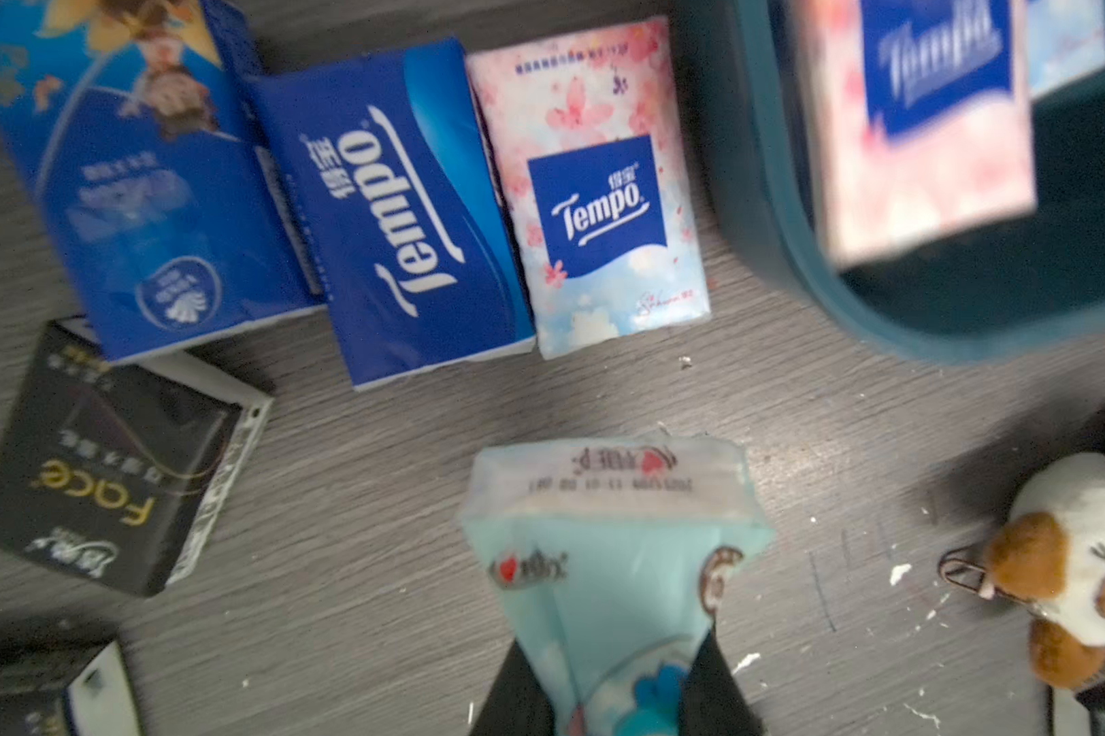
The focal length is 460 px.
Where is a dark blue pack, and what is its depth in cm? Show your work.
Pixel: (371, 124)
Opposite edges: (306, 236), (495, 188)
Apparent size = sqrt((495 - 306)^2 + (236 - 188)^2) = 195 px
Physical size ≈ 4.7 cm
Distance = focal length * physical size / apparent size = 460 * 4.7 / 195 = 11.1 cm
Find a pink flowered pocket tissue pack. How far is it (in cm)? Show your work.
Pixel: (575, 96)
Opposite edges: (508, 206), (685, 170)
Apparent size = sqrt((685 - 508)^2 + (206 - 170)^2) = 181 px
Physical size ≈ 4.7 cm
Distance = focal length * physical size / apparent size = 460 * 4.7 / 181 = 11.9 cm
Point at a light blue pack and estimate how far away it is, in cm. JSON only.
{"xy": [103, 71], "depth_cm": 9.7}
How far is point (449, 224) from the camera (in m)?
0.11
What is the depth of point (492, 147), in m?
0.12
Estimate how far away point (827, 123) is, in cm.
10.9
